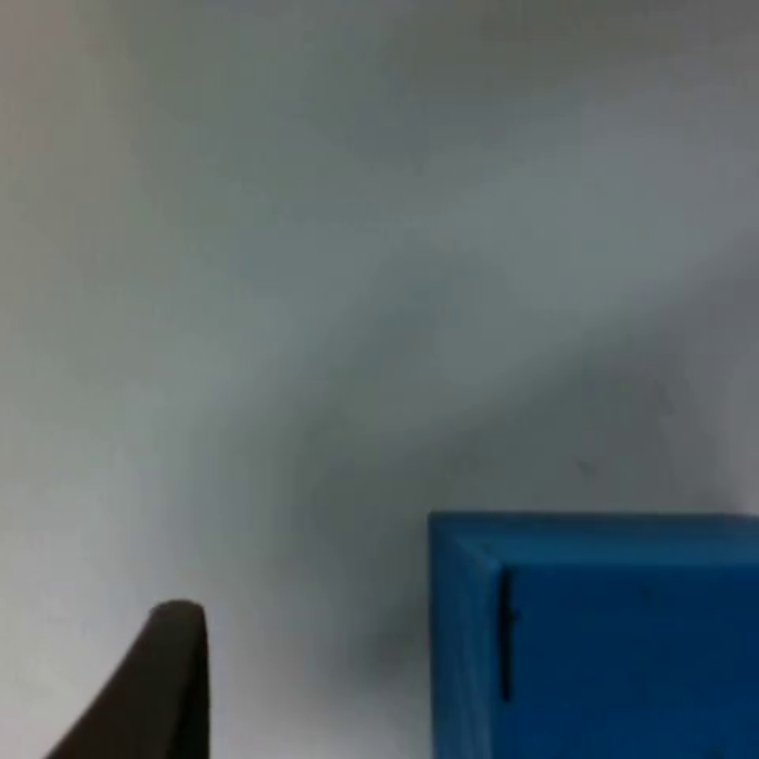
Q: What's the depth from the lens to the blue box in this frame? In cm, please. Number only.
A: 10.2
